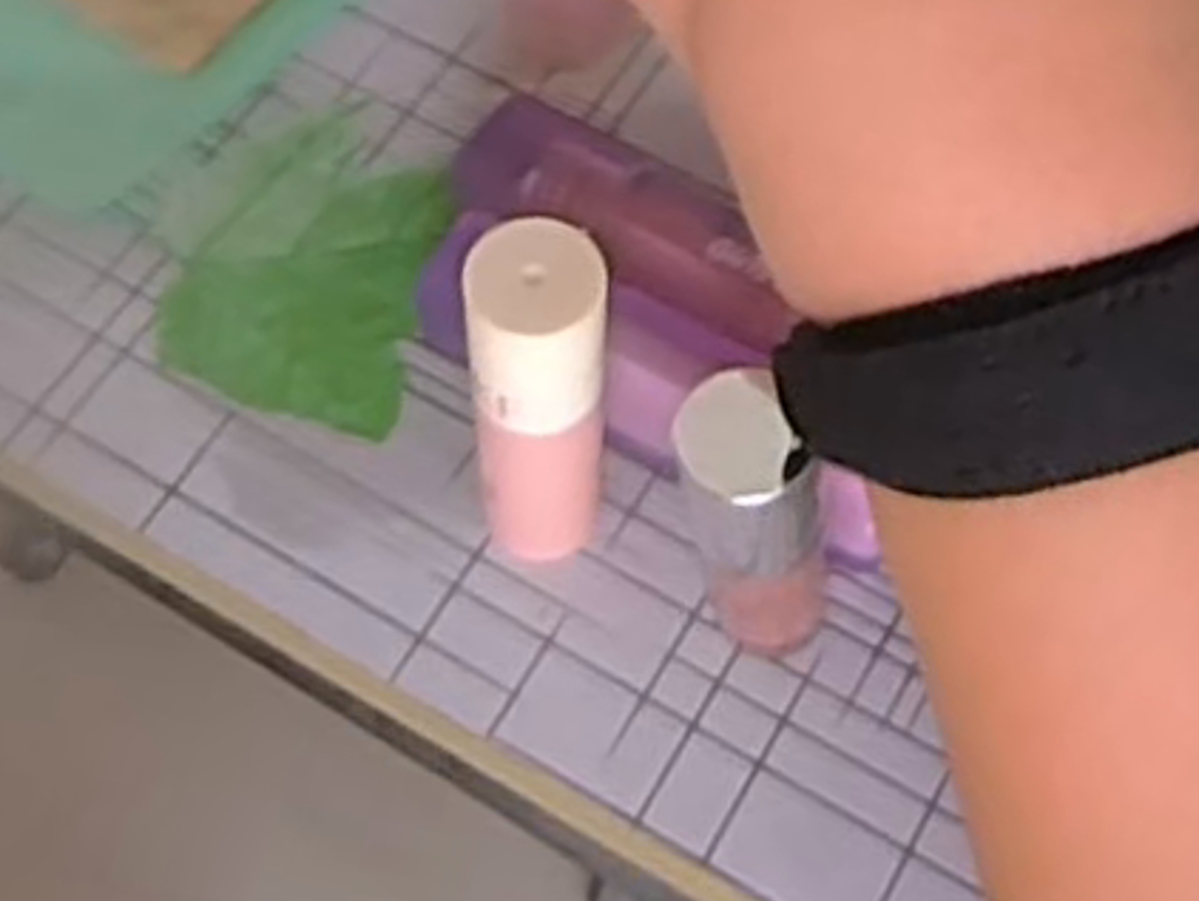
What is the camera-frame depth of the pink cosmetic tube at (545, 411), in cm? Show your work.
Edges: (535, 216), (535, 563)
Physical size across the line of sight ≈ 5.3 cm
Apparent size = 563 - 216 = 347 px
Focal length ≈ 1800 px
Distance from the camera = focal length · physical size / apparent size = 1800 · 5.3 / 347 = 27.5 cm
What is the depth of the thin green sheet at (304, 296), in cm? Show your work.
Edges: (346, 112), (265, 413)
Physical size across the line of sight ≈ 5.7 cm
Apparent size = √((346 - 265)² + (413 - 112)²) = 312 px
Distance from the camera = focal length · physical size / apparent size = 1800 · 5.7 / 312 = 32.9 cm
